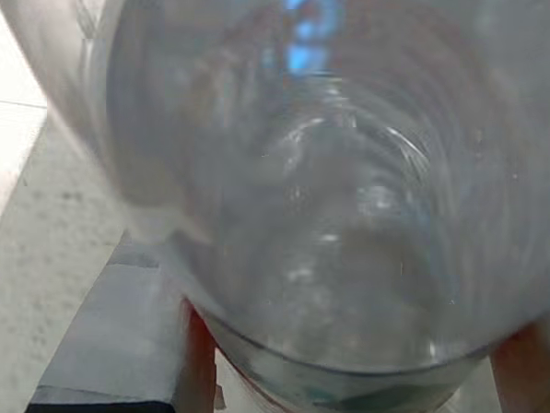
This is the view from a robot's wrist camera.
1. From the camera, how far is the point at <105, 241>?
The camera is 21.1 centimetres from the point at <105, 241>.
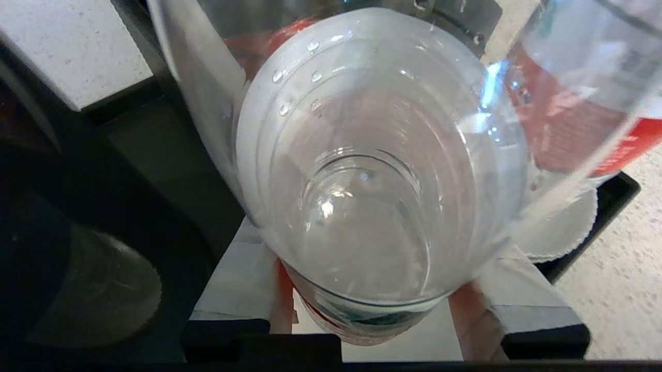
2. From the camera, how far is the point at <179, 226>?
The camera is 17.8 centimetres from the point at <179, 226>.
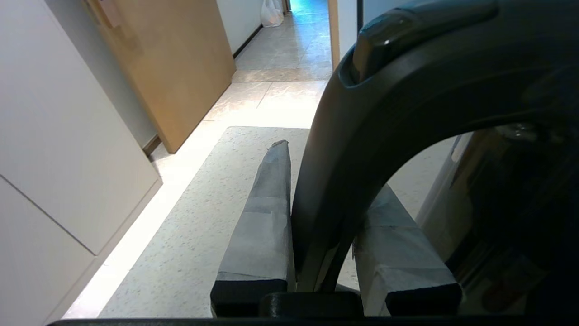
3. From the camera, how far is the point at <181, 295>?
The camera is 34.9 centimetres from the point at <181, 295>.
